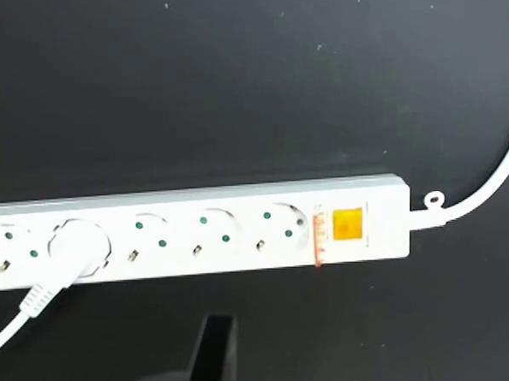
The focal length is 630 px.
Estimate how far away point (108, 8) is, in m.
0.387
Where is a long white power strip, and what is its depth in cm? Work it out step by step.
Position in the image: (333, 219)
Edges: (148, 192), (155, 277)
Size in pixels = sqrt((155 - 148)**2 + (277 - 192)**2) = 85 px
True size ~ 5.4 cm
Depth = focal length * true size / size in pixels = 630 * 5.4 / 85 = 40.0 cm
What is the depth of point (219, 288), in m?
0.454
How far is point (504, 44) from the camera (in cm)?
41.2
